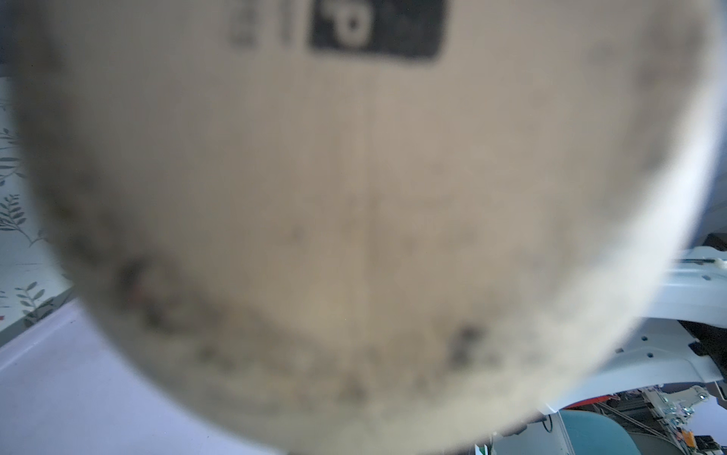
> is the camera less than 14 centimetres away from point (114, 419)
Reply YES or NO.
NO
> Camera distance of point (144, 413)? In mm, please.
The depth is 211 millimetres.
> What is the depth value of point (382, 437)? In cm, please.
6.1 centimetres from the camera.
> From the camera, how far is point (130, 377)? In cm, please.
About 21.7 centimetres from the camera.
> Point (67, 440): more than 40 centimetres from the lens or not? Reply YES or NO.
NO
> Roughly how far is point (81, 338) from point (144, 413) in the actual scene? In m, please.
roughly 0.077 metres
